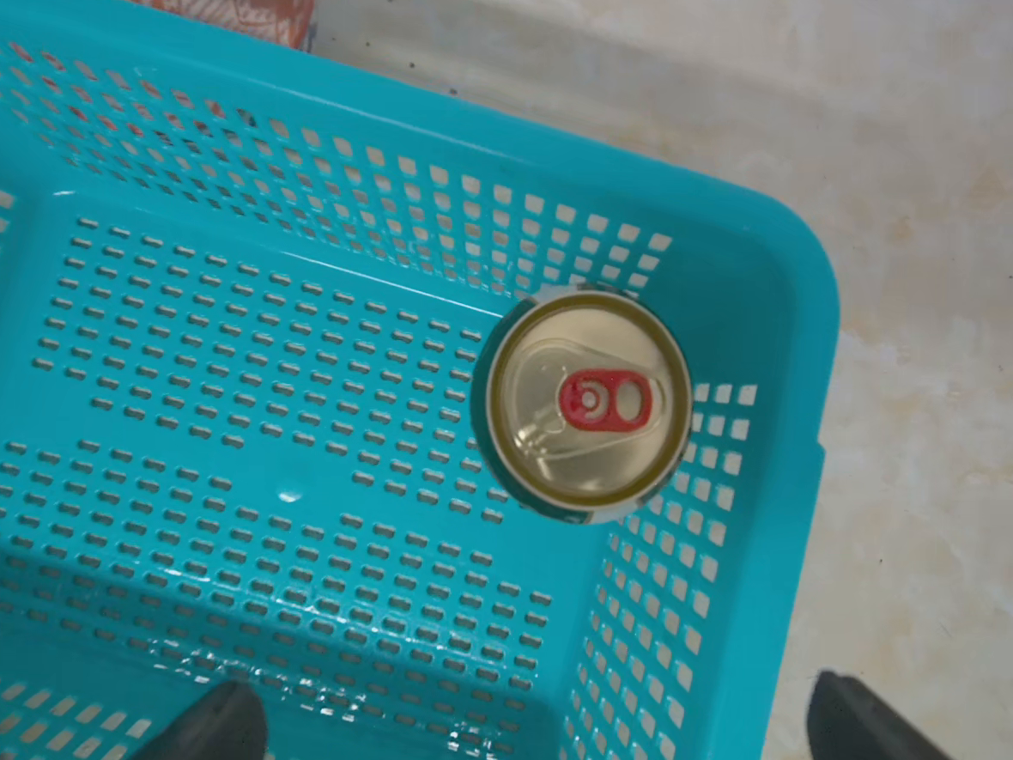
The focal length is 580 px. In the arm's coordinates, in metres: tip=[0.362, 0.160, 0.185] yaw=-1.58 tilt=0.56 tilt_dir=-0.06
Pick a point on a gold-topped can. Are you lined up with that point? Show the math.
Gold-topped can: at (586, 404)
Spot straight below the gripper: (530, 516)
Gap right in the picture ≈ 0.013 m
Gap up in the picture ≈ 0.044 m
Picture right, in the arm's axes = (cos(yaw), sin(yaw)) = (cos(-1.58), sin(-1.58)) = (-0.009, -1.000)
Picture up, in the arm's axes = (-sin(yaw), cos(yaw)) = (1.000, -0.009)
Move = gap right * picture right + gap up * picture up = 0.013 * (-0.009, -1.000) + 0.044 * (1.000, -0.009) = (0.044, -0.013) m
Goal = tip + move = (0.362, 0.160) + (0.044, -0.013) = (0.406, 0.147) m
Length of the move = sqrt(0.044^2 + (-0.013)^2) = 0.046 m
Lined up (within 0.02 m)? 0.046 >= 0.02, so no
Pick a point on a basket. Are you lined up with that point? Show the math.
Basket: at (789, 349)
Spot straight below the gripper: (530, 516)
Gap right in the picture ≈ 0.074 m
Gap up in the picture ≈ 0.061 m
Picture right, in the arm's axes = (cos(yaw), sin(yaw)) = (cos(-1.58), sin(-1.58)) = (-0.009, -1.000)
Picture up, in the arm's axes = (-sin(yaw), cos(yaw)) = (1.000, -0.009)
Move = gap right * picture right + gap up * picture up = 0.074 * (-0.009, -1.000) + 0.061 * (1.000, -0.009) = (0.060, -0.075) m
Goal = tip + move = (0.362, 0.160) + (0.060, -0.075) = (0.422, 0.085) m
Length of the move = sqrt(0.060^2 + (-0.075)^2) = 0.096 m
Lined up (within 0.02 m)? 0.096 >= 0.02, so no
